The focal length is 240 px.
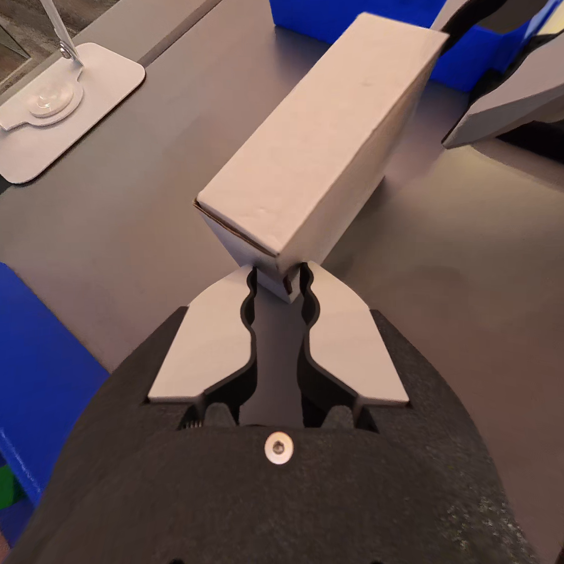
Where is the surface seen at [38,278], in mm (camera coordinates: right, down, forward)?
(-249, -4, 242)

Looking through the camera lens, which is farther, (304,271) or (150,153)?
(150,153)

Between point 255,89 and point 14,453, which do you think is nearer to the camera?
point 14,453

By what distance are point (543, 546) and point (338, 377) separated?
7.77 inches

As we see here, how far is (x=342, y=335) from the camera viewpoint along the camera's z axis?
0.08m

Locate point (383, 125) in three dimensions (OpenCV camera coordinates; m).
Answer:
(0.050, -0.077, 0.116)

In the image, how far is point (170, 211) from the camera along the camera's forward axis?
0.809 feet

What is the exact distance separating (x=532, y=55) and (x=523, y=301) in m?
0.15

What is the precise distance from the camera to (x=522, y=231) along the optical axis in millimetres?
194

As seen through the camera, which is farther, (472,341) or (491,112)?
(472,341)

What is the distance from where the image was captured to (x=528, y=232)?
19.3cm

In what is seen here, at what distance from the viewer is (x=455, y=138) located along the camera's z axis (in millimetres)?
132

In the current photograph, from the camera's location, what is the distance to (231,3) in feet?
1.14

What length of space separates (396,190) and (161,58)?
0.37 m

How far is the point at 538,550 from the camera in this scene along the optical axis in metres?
0.14

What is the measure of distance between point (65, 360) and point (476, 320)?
1.000 feet

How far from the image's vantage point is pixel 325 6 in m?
0.26
